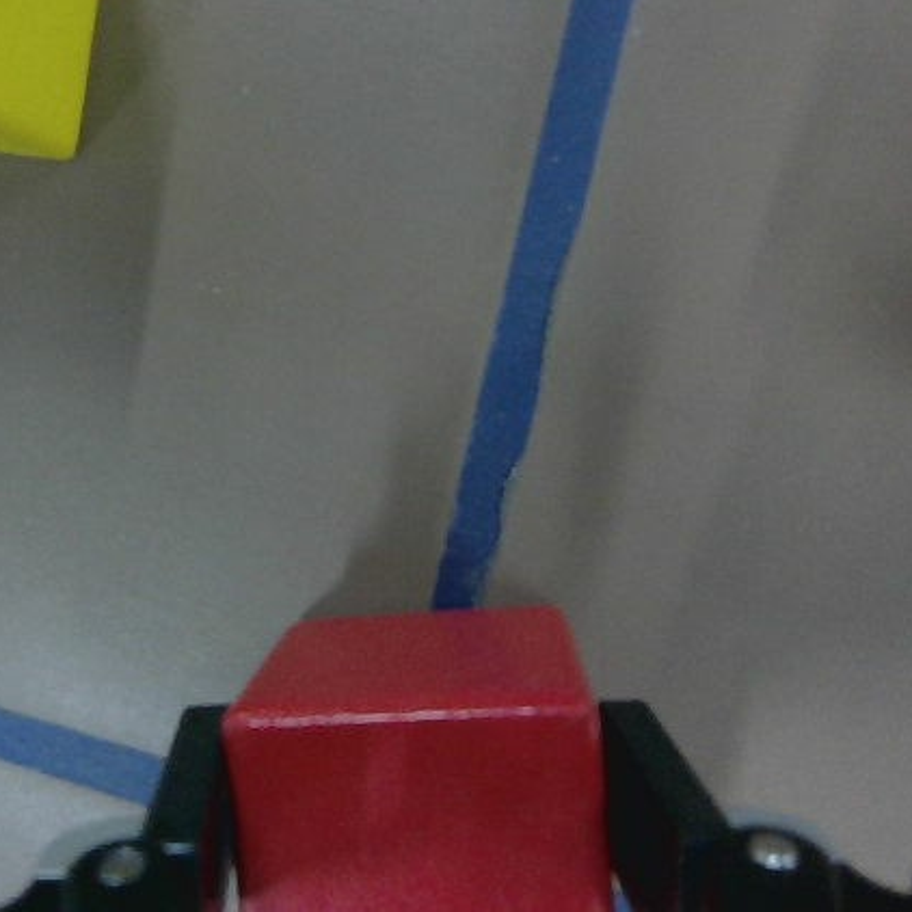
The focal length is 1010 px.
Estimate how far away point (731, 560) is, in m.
0.170
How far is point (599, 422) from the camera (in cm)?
17.2
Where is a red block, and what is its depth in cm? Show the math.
Pixel: (416, 755)
Endpoints: (231, 775), (600, 758)
Apparent size = sqrt((600 - 231)**2 + (775 - 758)**2) = 369 px
True size ~ 4.8 cm
Distance = focal length * true size / apparent size = 1010 * 4.8 / 369 = 13.1 cm
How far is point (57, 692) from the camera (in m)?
0.190
